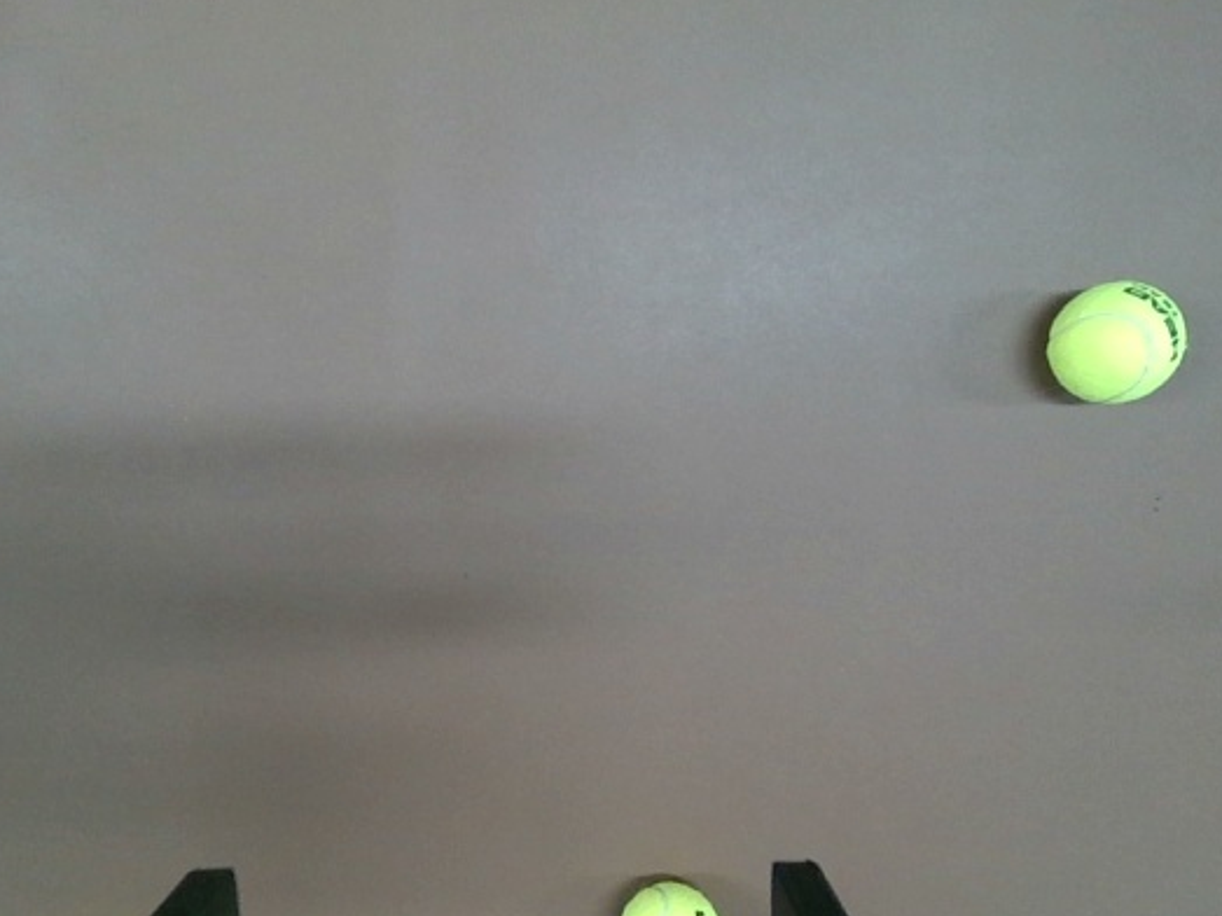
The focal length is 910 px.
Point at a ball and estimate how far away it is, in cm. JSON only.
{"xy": [1118, 339], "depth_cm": 47.9}
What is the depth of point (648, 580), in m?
0.57
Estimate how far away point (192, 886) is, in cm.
14.6
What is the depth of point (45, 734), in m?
0.61
